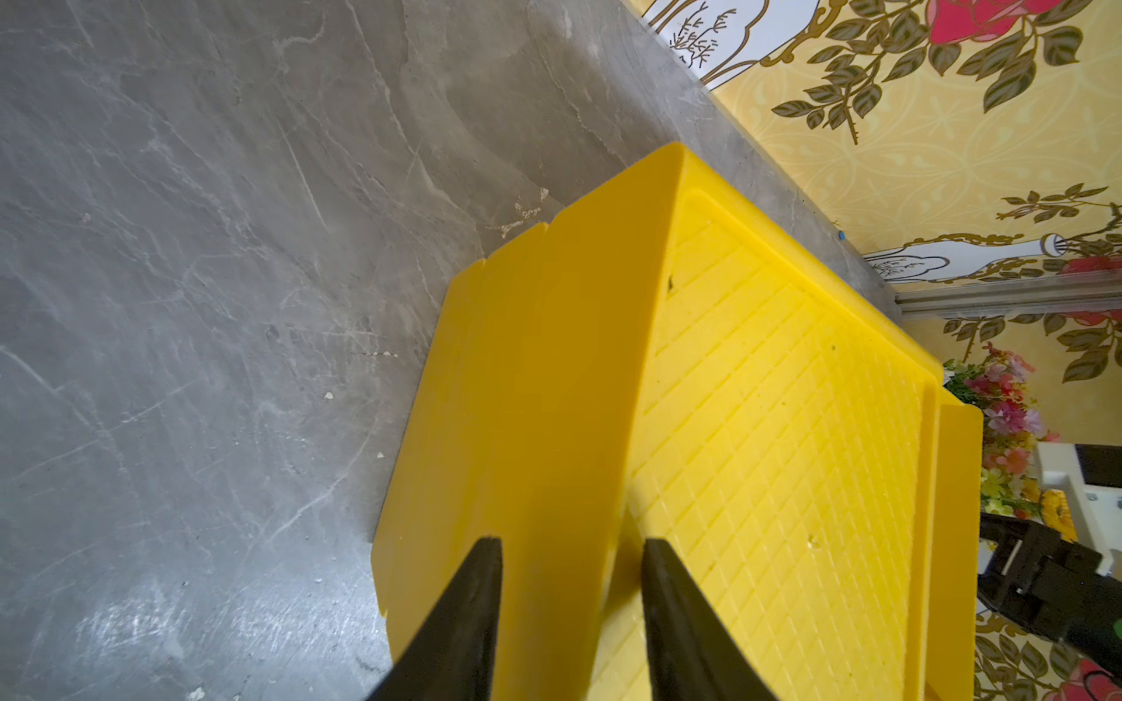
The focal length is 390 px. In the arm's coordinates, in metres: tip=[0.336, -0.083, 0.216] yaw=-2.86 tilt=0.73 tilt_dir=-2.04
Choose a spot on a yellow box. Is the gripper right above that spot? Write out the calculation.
Yellow box: pixel (668, 385)
Spot straight below the gripper: (564, 562)
Gap right in the image ~ 0.026 m
Gap up in the image ~ 0.039 m
Image right, in the arm's axes = (cos(yaw), sin(yaw)) = (cos(-2.86), sin(-2.86)) = (-0.961, -0.278)
Image up, in the arm's axes = (-sin(yaw), cos(yaw)) = (0.278, -0.961)
Move = gap right * image right + gap up * image up = 0.026 * (-0.961, -0.278) + 0.039 * (0.278, -0.961) = (-0.014, -0.045) m
New position = tip + move = (0.336, -0.083) + (-0.014, -0.045) = (0.322, -0.128) m
Length of the move = sqrt((-0.014)**2 + (-0.045)**2) = 0.047 m
Lined up (within 0.02 m)? 0.047 >= 0.02, so no
